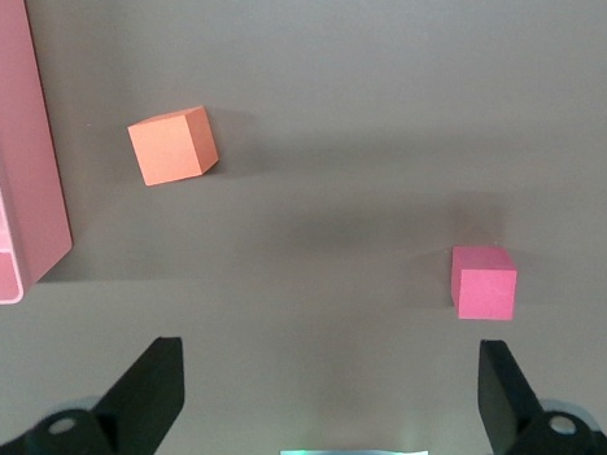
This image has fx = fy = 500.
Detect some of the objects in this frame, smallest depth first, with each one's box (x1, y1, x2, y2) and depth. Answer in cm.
- orange cube: [128, 106, 219, 185]; 49.4 cm
- pink cube: [451, 246, 518, 320]; 52.9 cm

